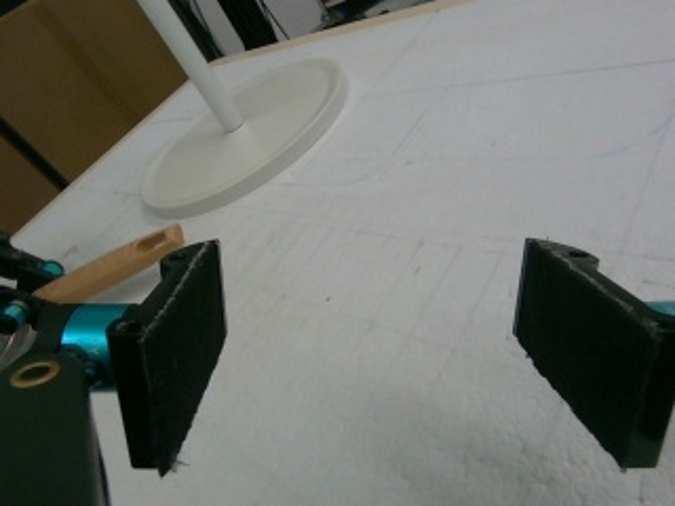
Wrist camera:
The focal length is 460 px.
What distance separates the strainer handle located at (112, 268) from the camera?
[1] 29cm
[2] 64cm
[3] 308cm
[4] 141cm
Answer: 1
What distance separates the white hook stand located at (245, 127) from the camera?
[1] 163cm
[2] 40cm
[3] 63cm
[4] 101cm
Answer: 2
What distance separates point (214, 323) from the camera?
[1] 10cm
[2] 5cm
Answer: 1
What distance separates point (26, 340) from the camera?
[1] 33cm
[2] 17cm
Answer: 1
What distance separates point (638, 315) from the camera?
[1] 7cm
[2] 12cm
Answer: 1
